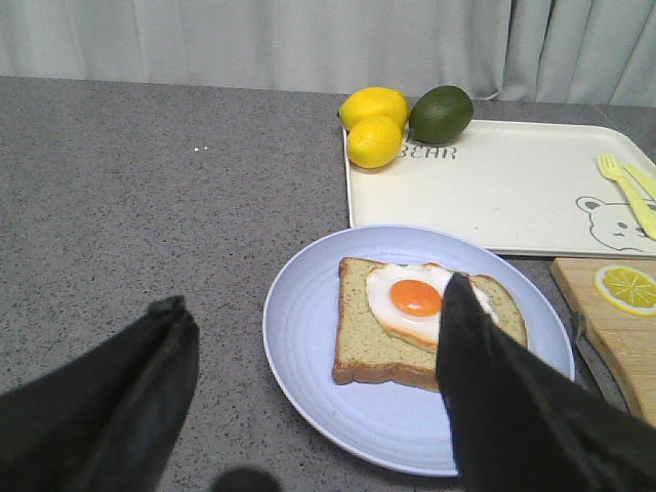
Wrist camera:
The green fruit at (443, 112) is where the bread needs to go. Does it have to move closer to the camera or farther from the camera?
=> farther
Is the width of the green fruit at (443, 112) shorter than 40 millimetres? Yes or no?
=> no
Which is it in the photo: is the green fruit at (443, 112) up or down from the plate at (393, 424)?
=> up
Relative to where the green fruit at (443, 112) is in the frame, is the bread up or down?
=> down
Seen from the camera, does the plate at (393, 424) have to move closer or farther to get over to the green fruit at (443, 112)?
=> farther
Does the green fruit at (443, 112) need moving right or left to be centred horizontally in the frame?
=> left
